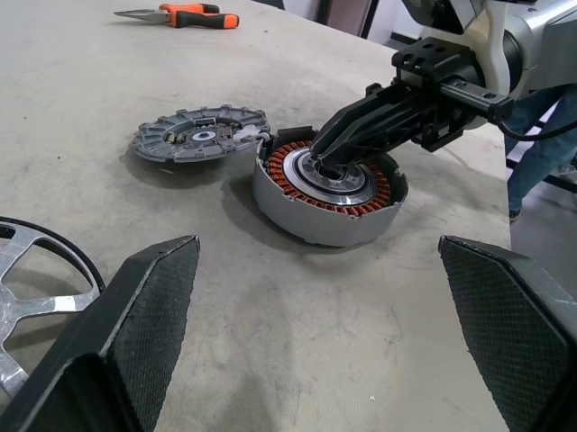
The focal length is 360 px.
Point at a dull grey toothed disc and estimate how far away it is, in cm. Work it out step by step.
Position in the image: (196, 135)
Edge pixels: (131, 142), (268, 125)
Size in pixels = √((268 - 131)² + (142 - 125)²) = 138 px
True size ≈ 8.7 cm
Depth = focal length × true size / size in pixels = 360 × 8.7 / 138 = 22.7 cm
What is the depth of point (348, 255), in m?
0.200
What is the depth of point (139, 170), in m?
0.216
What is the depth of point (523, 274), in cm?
7.0
